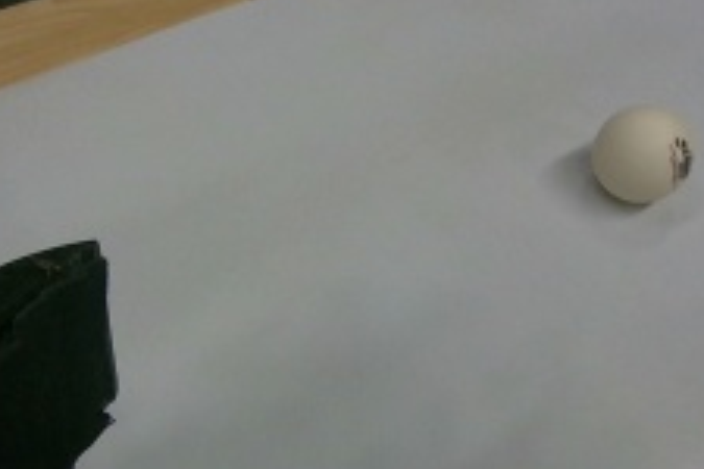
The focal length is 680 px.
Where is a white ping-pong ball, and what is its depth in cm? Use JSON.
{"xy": [642, 145], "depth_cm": 26.6}
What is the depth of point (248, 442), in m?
0.218
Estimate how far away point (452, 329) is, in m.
0.248
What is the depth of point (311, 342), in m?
0.242
